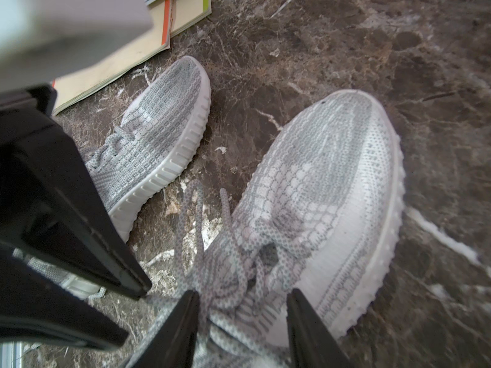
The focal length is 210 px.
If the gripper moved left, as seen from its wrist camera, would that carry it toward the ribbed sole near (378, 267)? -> no
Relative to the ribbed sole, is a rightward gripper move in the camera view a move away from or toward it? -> toward
